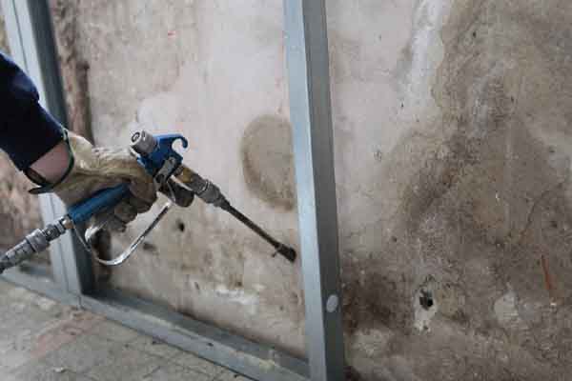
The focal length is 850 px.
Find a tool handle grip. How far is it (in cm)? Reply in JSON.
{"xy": [97, 203], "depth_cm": 119.2}
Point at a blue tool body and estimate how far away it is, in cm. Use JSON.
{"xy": [123, 189], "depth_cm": 121.4}
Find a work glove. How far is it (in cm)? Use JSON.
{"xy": [101, 177], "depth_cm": 119.7}
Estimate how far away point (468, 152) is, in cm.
117.0
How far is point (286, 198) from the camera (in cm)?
137.9
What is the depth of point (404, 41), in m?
1.183
